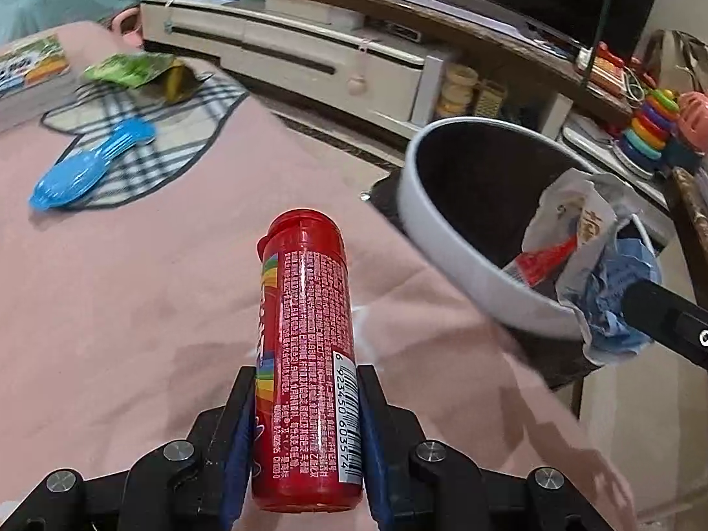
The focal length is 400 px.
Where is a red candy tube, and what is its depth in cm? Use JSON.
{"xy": [306, 433], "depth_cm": 8.5}
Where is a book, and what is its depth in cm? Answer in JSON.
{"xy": [18, 86], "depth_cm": 26.9}
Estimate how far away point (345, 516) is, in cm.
13.3
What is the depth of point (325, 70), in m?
1.064
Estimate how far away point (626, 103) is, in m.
0.696
